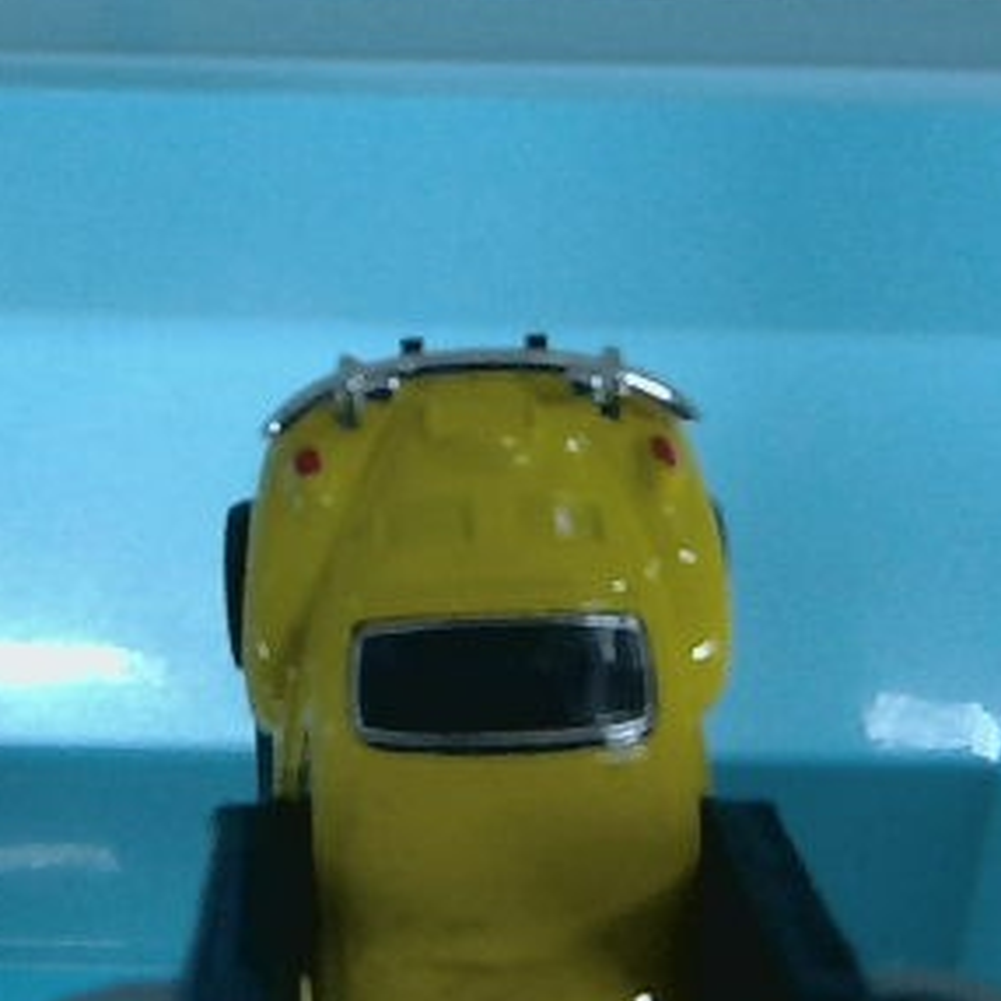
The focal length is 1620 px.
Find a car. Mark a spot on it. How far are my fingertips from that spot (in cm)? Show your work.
Where the fingertips would meet: pixel (498, 909), depth ≈ 16.0 cm
Car: pixel (481, 607), depth ≈ 14.0 cm
Ahead = object depth - fingertip depth = 14.0 - 16.0 = -2.0 cm
Right of the fingertips ≈ -0.3 cm
Down from the fingertips ≈ -3.4 cm
Straight-line distance = sqrt(ahead^2 + right^2 + down^2) = sqrt((-2.0)^2 + (-0.3)^2 + (-3.4)^2) = 4.0 cm
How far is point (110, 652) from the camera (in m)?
0.325
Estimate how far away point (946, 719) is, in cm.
32.7
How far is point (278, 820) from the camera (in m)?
0.152
